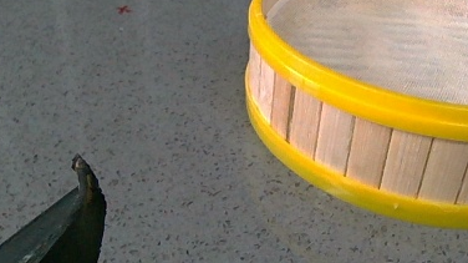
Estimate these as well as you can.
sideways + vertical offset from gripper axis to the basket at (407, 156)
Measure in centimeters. Right: 5.7 cm and down: 6.7 cm.
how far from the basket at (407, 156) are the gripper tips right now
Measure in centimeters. 13.4 cm.
